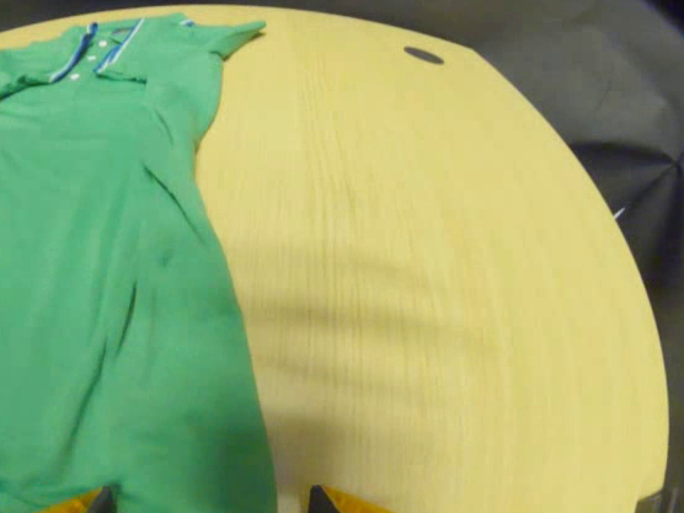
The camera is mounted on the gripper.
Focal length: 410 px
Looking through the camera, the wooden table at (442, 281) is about 22.9 cm away.
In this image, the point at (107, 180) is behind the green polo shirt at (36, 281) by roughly 5.7 cm.
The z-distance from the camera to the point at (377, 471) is 15.0 cm.
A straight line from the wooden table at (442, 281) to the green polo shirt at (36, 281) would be 21.6 cm long.
